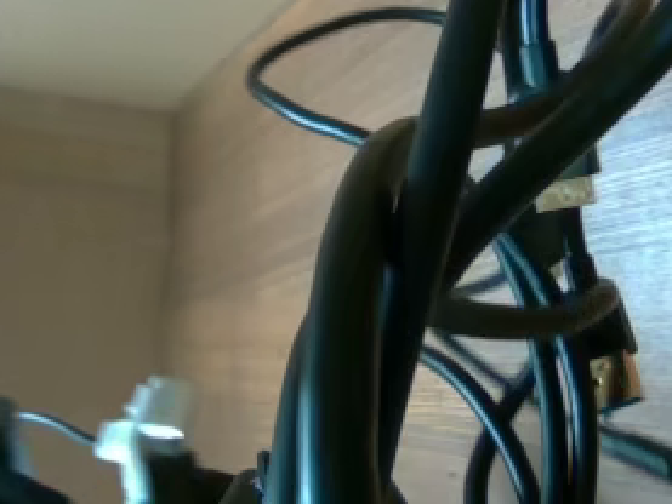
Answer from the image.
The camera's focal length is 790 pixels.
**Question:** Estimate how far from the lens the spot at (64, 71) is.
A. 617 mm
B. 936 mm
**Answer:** B.

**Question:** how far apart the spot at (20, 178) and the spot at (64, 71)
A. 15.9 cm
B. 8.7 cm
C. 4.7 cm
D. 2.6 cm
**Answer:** A.

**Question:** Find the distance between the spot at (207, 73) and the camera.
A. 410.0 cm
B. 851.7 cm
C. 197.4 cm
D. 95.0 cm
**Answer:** D.

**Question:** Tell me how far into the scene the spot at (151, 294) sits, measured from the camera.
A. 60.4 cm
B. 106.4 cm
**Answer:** B.

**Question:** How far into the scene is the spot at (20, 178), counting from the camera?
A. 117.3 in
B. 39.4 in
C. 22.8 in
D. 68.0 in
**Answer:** B.

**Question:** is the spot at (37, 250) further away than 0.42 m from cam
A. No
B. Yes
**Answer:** B.

